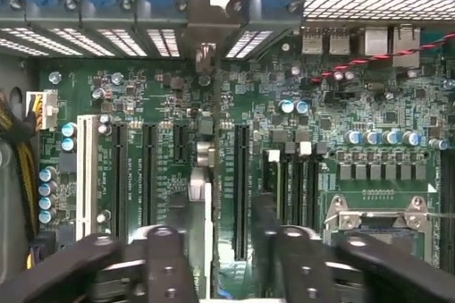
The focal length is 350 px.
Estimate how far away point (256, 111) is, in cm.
23.9
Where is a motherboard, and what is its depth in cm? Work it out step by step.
Location: (347, 148)
Endpoints: (40, 167), (442, 167)
Size in pixels = 442 - 40 = 402 px
Actual size ≈ 27.6 cm
Distance from the camera = focal length · actual size / size in pixels = 350 · 27.6 / 402 = 24.0 cm
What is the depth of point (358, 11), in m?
0.18
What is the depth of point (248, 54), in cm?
21.4
